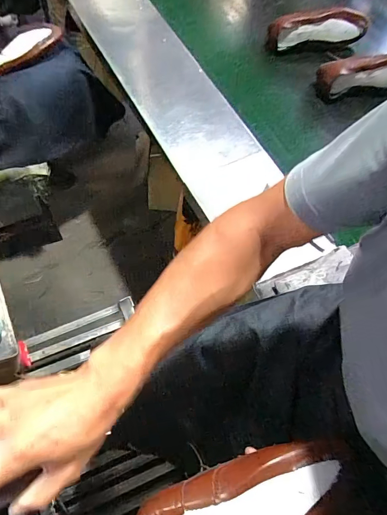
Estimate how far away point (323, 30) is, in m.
0.998
